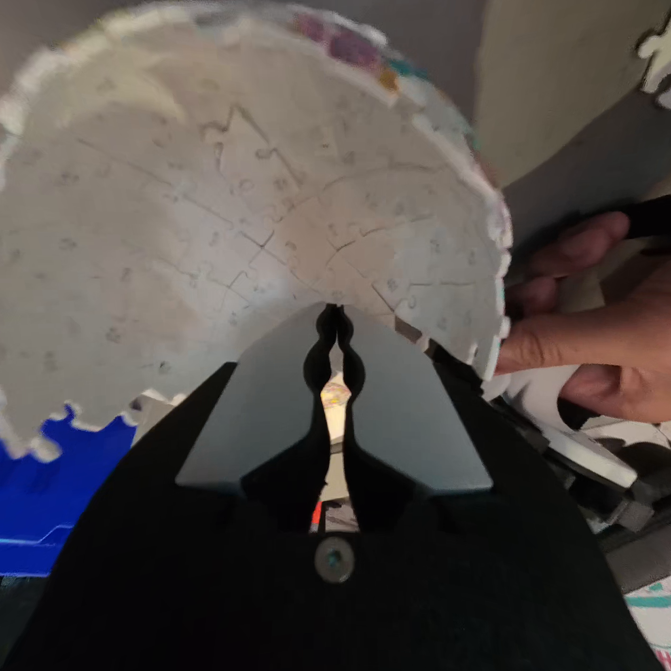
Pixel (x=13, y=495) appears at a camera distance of 210 mm.
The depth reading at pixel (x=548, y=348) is 118 mm.
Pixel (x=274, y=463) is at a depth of 67 mm.
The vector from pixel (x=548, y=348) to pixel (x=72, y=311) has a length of 149 mm.
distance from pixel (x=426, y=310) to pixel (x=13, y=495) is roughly 280 mm
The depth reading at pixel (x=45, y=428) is 241 mm.
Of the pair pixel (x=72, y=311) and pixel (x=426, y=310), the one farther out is pixel (x=426, y=310).
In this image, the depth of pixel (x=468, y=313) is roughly 90 mm.
